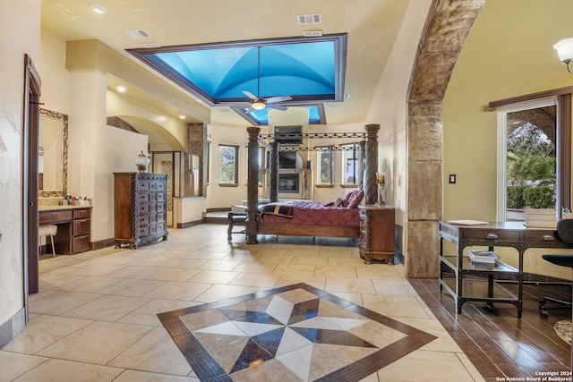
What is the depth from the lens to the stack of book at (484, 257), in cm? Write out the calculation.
Edges: (468, 255), (498, 257)
Real span across the line of sight ≈ 29.1 cm
Span in pixels = √((498 − 468)² + (257 − 255)²) = 30 px
Focal length ≈ 300 px
Distance = focal length × real span / span in pixels = 300 × 29.1 / 30 = 291.0 cm
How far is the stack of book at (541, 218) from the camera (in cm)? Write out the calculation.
Edges: (524, 217), (557, 218)
Real span across the line of sight ≈ 28.9 cm
Span in pixels = √((557 − 524)² + (218 − 217)²) = 33 px
Distance = focal length × real span / span in pixels = 300 × 28.9 / 33 = 262.7 cm
